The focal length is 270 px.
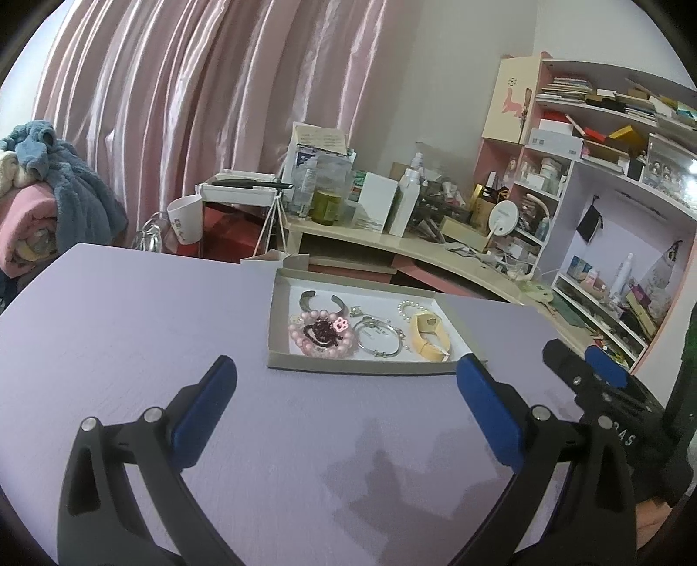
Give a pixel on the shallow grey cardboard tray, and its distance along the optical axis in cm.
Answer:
(279, 322), 33.4 cm

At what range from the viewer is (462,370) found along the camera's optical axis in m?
0.102

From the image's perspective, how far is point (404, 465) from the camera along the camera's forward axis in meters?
0.203

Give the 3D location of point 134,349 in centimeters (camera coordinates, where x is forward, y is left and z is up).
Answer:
(21.9, 23.3, -7.1)

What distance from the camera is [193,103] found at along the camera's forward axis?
683 mm

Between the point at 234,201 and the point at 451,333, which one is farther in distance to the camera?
the point at 234,201

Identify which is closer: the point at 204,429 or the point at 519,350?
the point at 204,429

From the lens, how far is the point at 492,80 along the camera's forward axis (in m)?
0.961

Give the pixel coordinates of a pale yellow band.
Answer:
(429, 335)

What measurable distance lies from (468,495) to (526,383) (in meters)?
0.254

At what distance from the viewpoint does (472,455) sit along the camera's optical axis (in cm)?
22.0

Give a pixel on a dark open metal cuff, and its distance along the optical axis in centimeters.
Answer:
(306, 300), 40.3 centimeters

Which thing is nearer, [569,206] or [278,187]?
[278,187]

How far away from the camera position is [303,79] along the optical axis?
32.30 inches

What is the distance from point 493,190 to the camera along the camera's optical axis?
1.100 metres

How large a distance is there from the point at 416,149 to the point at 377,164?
205mm

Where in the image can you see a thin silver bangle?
[377,340]

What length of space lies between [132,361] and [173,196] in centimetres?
88.5

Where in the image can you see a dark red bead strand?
(320, 333)

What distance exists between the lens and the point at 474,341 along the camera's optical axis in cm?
38.7

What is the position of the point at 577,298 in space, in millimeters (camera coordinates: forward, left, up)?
(745, -882, -51)

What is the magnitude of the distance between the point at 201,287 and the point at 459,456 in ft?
1.308

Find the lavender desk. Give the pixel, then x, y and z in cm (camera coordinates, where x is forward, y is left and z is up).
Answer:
(131, 331), at (23.7, 25.6, -5.5)
